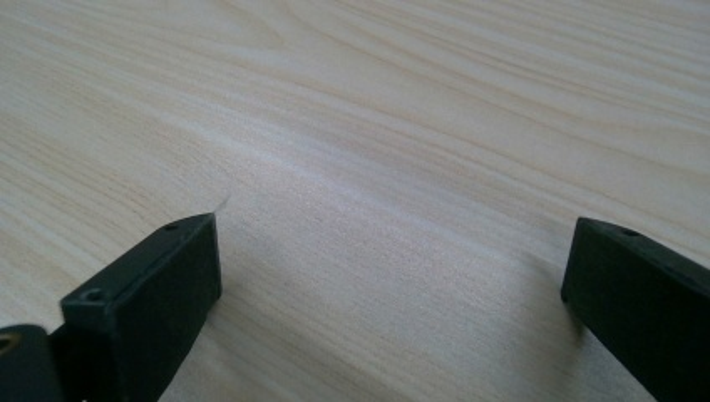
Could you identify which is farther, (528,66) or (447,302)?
(528,66)

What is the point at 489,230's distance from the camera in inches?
4.12

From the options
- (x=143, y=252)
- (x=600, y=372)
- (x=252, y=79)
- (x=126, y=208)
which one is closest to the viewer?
(x=143, y=252)

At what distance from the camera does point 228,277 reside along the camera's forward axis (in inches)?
3.90

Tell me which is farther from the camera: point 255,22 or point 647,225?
point 255,22

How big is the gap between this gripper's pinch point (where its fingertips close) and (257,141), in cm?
4.9

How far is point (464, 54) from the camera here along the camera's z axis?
0.138 meters

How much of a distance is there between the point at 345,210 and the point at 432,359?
0.046 m

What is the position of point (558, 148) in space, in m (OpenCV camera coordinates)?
(0.066, -0.017, 0.118)

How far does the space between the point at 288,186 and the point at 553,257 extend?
0.079 m

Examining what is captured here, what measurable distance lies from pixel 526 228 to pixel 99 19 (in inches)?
7.10

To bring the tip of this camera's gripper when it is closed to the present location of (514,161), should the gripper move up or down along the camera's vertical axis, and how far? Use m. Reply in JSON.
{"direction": "up", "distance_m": 0.019}

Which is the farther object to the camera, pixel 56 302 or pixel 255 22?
pixel 255 22

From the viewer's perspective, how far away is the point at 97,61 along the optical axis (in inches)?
5.40

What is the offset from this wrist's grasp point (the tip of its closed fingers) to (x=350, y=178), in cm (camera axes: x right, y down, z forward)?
(-1.0, -1.3, 0.1)

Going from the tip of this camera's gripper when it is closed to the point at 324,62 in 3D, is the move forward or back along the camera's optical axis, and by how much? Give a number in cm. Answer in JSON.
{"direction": "forward", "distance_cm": 2.4}

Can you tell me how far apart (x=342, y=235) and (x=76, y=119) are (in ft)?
0.334

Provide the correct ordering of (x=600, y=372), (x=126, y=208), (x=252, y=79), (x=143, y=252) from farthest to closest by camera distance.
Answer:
(x=252, y=79) → (x=126, y=208) → (x=600, y=372) → (x=143, y=252)

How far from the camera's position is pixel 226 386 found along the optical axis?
87 mm

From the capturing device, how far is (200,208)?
109 mm

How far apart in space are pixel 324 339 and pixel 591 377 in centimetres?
6.6

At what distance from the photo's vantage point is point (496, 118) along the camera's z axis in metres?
0.124

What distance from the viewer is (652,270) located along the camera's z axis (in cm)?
6.0

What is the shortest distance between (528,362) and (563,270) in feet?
0.090

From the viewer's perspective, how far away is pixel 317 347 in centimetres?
9.1

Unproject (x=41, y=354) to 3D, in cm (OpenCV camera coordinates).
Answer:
(-4.0, 2.0, 4.7)

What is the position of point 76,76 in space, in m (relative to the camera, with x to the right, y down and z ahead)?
(-0.103, -0.046, 0.134)
